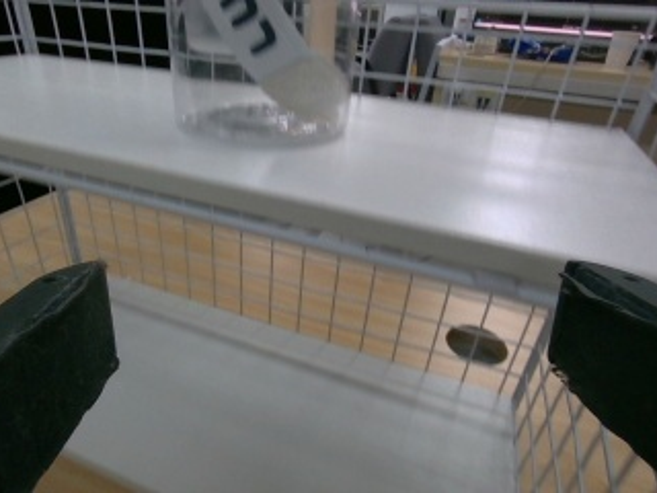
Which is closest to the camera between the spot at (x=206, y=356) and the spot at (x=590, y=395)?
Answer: Looks like the spot at (x=590, y=395).
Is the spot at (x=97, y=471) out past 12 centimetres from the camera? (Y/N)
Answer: Y.
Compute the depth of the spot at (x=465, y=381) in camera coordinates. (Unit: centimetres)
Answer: Depth: 33.3 centimetres.
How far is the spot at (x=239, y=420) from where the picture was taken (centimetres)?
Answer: I'd say 27.8 centimetres.
